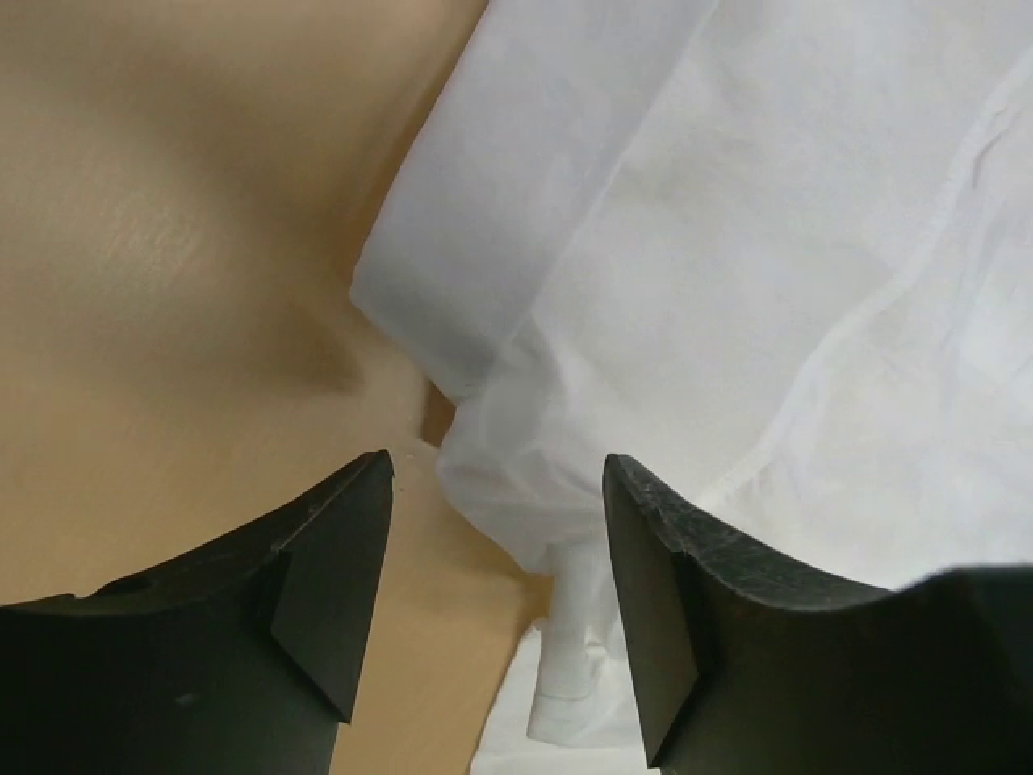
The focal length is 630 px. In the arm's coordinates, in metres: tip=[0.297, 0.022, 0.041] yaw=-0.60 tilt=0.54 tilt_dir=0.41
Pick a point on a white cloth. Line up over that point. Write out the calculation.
White cloth: pixel (715, 241)
Where the gripper would land: (472, 420)
Offset right in the picture ~ 0.069 m
Offset up in the picture ~ 0.042 m
Picture right, in the arm's axes = (cos(yaw), sin(yaw)) = (cos(-0.60), sin(-0.60)) = (0.825, -0.565)
Picture up, in the arm's axes = (-sin(yaw), cos(yaw)) = (0.565, 0.825)
Move = offset right * picture right + offset up * picture up = 0.069 * (0.825, -0.565) + 0.042 * (0.565, 0.825) = (0.081, -0.004) m
Goal = tip + move = (0.297, 0.022) + (0.081, -0.004) = (0.378, 0.018) m
Length of the move = sqrt(0.081**2 + (-0.004)**2) = 0.081 m
Lined up to begin with (within 0.02 m)? 0.081 >= 0.02, so no
